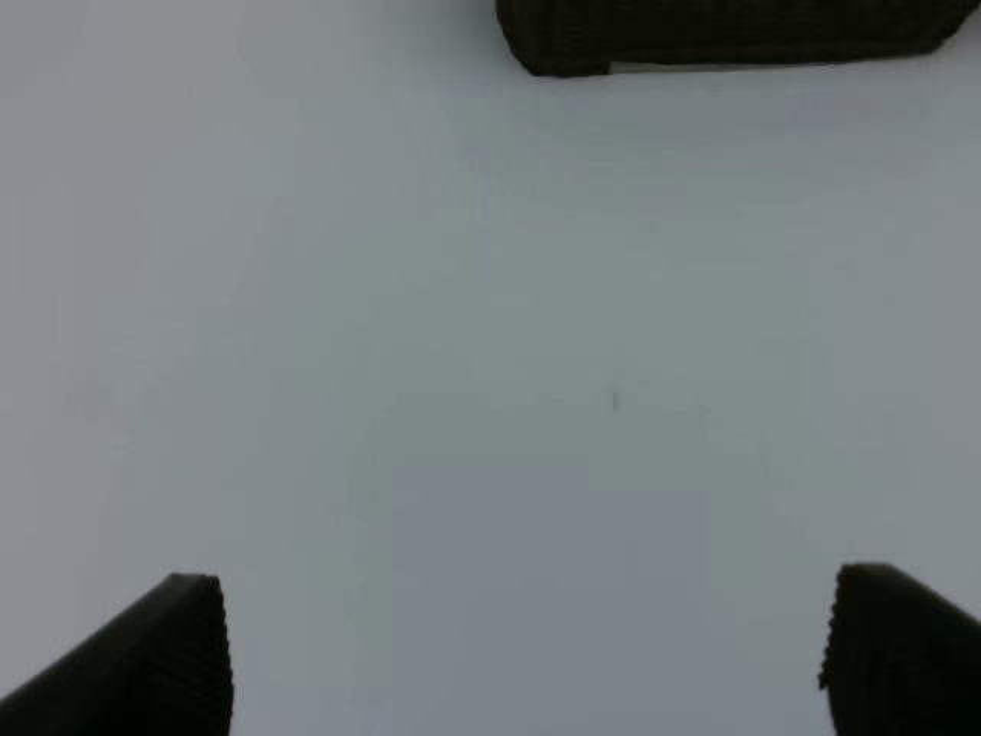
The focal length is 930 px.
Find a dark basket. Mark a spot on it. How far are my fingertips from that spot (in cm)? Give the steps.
Where the fingertips would meet: at (524, 599), depth ≈ 12.4 cm
Dark basket: at (557, 37), depth ≈ 50.2 cm
Forward = object depth - fingertip depth = 50.2 - 12.4 = 37.8 cm
Right of the fingertips ≈ 2.8 cm
Down from the fingertips ≈ -21.0 cm
Straight-line distance = √(forward² + right² + down²) = √(37.8² + 2.8² + (-21.0)²) = 43.3 cm
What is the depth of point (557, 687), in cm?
38.2
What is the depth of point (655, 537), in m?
0.413
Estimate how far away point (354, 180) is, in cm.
50.6
